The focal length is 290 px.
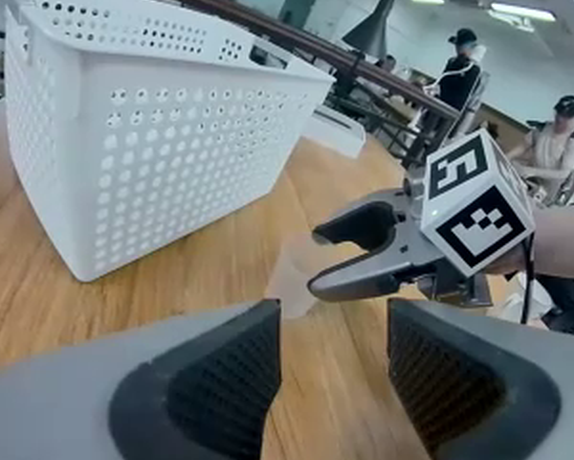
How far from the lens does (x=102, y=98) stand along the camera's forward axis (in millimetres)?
138

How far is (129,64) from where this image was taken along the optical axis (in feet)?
0.437

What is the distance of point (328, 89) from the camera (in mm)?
351

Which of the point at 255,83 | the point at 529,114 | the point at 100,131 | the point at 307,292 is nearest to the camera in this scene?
the point at 100,131

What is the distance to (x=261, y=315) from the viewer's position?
0.099m

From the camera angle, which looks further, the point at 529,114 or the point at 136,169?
the point at 529,114

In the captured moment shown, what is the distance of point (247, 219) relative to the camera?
1.357ft

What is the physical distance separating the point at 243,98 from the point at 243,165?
0.345 ft

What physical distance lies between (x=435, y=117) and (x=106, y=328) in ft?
6.343

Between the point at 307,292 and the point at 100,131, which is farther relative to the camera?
the point at 307,292

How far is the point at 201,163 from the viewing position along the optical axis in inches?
10.34

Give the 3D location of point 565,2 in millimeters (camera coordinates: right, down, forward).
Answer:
(1883, -1455, 993)

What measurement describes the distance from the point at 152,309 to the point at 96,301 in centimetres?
5.0

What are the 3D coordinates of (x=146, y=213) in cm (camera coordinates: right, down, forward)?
(-12.5, -1.1, 25.2)

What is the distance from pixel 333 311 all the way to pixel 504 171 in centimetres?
24.9

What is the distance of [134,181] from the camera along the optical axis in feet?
0.690

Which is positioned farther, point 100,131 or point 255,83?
point 255,83

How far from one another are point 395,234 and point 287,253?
0.339 ft

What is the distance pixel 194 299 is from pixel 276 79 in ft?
0.758

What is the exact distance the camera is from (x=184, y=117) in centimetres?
20.0

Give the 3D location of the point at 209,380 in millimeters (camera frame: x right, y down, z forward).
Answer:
(-21, 40, 76)

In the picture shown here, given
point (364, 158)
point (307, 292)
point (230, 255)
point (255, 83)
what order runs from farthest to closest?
point (364, 158) > point (230, 255) > point (307, 292) > point (255, 83)

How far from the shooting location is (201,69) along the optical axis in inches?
6.88
